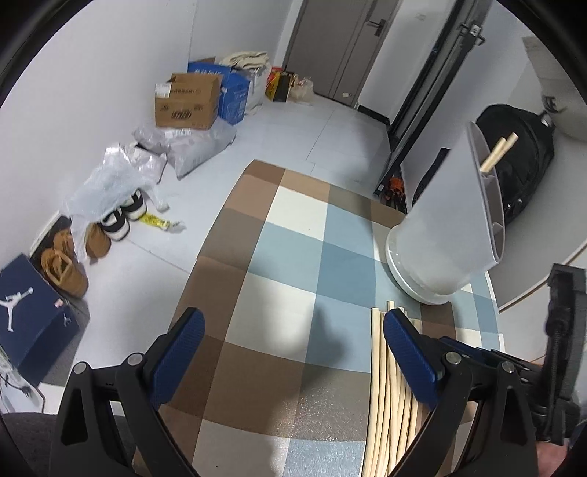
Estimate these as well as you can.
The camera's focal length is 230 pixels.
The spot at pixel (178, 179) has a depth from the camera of 78.3 cm.
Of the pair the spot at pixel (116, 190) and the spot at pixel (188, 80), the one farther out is the spot at pixel (188, 80).
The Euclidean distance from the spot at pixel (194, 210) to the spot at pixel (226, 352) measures 68.5 cm.
